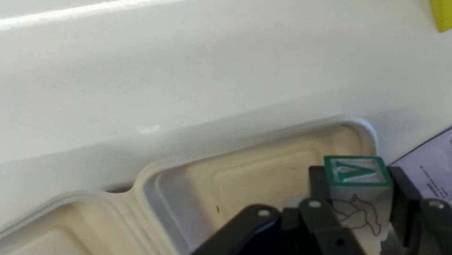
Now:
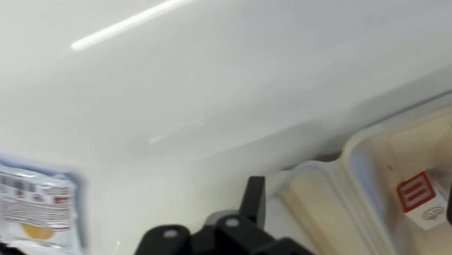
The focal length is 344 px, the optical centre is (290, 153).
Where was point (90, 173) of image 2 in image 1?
out of view
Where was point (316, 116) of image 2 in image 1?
[121, 137]
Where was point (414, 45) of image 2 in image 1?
[230, 74]
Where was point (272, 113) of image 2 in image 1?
[63, 125]
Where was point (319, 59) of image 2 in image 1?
[119, 70]
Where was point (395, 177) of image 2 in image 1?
[222, 220]
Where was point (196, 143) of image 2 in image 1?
out of view
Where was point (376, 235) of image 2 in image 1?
out of view
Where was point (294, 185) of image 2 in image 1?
[88, 217]
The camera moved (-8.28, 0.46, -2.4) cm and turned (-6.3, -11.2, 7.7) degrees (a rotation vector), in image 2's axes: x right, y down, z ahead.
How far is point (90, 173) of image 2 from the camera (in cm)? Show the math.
Match in image 1: out of view, so can't triangulate
Depth by eye ≈ 27.7 cm
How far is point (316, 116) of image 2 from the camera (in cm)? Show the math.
Match in image 1: (121, 137)
Lens distortion: small
Without the rotation = (121, 137) rotated by (6.3, 11.2, -7.7) degrees = (194, 118)
Disparity in x = 194 − 316 = -122 px
Pixels from centre = 194 − 290 = -96 px
Depth = (focal length × move right − pixels from centre × move ahead) ÷ disparity = (344 × (-8.28) − (-96) × (-2.4)) ÷ (-122) = (-2848.32 − 230.4) ÷ (-122) = -3078.72 ÷ (-122) = 25.2 cm
